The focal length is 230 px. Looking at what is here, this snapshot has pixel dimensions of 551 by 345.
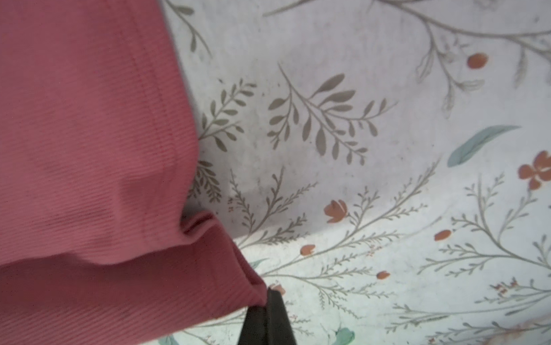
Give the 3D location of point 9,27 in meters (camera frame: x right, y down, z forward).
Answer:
(-0.086, -0.043, 0.069)

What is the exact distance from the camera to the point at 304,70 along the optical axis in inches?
3.57

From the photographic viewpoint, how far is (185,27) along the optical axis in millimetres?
83

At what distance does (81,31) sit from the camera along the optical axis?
0.073 metres

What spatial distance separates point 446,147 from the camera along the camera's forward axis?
106 mm

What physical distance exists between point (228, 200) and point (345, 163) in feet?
0.189

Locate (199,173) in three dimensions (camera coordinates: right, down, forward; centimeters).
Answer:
(-3.5, 0.0, 10.2)

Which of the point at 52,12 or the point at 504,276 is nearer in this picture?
the point at 52,12

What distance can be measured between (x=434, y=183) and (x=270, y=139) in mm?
82

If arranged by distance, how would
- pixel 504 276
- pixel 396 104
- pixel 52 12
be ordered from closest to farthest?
pixel 52 12
pixel 396 104
pixel 504 276

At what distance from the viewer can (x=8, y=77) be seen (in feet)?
0.242

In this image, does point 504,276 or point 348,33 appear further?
point 504,276

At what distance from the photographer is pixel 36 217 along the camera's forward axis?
3.56 inches

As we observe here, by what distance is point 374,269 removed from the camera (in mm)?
128

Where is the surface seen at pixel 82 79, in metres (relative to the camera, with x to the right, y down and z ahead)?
(-0.068, -0.030, 0.076)

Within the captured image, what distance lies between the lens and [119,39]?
7.6 cm

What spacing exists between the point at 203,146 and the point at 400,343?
0.563ft

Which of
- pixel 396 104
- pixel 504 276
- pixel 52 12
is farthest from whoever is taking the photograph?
pixel 504 276

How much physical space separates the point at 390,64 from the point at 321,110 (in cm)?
3.1

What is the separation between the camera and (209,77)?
8.9 centimetres

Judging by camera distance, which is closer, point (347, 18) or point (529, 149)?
point (347, 18)

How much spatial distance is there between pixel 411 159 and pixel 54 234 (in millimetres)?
163

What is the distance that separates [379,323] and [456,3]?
0.158 m
